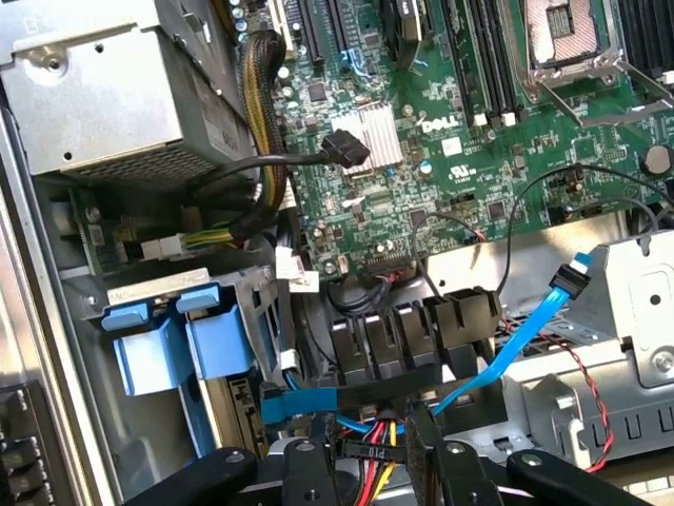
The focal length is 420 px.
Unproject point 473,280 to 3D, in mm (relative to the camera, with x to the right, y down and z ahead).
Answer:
(109, 18, 329)

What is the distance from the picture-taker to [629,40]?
0.974 feet

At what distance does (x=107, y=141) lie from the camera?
0.161 metres

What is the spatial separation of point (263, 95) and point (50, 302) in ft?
0.468

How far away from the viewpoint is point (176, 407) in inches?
9.54

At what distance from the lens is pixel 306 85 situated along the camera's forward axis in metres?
0.304

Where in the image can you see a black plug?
(369,449)

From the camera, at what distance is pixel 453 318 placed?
24.1 cm

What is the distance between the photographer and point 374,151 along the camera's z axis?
0.299 metres

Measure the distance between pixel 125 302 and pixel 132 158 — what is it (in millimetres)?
60

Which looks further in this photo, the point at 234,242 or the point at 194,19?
the point at 234,242

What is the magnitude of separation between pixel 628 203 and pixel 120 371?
13.97 inches

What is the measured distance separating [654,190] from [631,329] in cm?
13.5

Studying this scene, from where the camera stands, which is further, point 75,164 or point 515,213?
point 515,213

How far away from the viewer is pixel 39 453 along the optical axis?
0.320 m

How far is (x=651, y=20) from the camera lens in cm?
29.5

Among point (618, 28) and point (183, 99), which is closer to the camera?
point (183, 99)

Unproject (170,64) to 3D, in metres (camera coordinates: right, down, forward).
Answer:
(-0.067, -0.078, 0.166)
